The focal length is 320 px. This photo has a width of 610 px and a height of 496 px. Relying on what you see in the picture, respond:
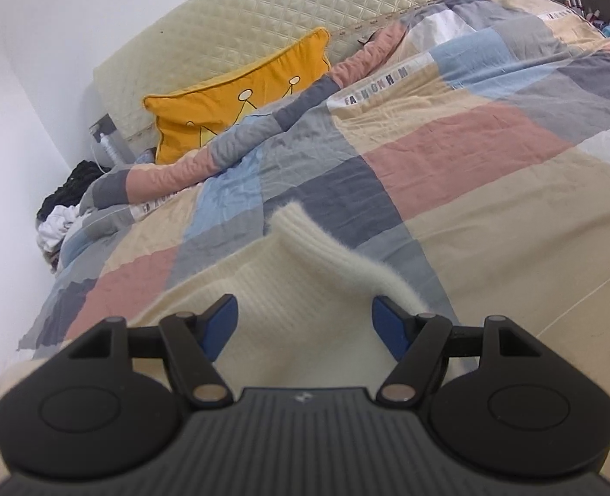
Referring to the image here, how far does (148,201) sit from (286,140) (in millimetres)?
381

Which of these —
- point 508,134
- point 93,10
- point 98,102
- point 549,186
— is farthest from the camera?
point 98,102

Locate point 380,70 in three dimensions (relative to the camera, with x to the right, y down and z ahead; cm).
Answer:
(16.3, -37.9, 59.8)

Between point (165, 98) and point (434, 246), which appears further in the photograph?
point (165, 98)

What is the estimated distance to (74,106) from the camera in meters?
1.141

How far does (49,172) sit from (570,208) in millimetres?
1846

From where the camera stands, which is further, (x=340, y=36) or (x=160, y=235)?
(x=340, y=36)

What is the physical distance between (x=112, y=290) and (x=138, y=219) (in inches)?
10.25

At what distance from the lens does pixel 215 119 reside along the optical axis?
2.906ft

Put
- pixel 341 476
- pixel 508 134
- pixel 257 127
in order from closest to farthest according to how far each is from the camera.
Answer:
1. pixel 341 476
2. pixel 508 134
3. pixel 257 127

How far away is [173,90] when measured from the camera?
102.8 centimetres

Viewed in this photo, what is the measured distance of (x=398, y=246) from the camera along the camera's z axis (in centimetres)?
28.4

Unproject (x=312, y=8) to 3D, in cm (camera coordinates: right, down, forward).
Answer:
(2.5, -79.7, 85.5)

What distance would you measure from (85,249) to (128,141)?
643 mm

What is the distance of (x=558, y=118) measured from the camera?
12.29 inches

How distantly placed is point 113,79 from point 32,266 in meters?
0.873

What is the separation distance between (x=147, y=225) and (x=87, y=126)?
1033 mm

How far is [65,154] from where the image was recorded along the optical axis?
4.238 feet

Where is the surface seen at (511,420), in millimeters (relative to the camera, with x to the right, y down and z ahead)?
(38, 33, 44)

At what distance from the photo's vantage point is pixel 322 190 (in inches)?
17.22

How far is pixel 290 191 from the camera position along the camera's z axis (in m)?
0.478

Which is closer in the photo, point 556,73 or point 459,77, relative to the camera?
point 556,73

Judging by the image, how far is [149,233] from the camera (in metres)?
0.627
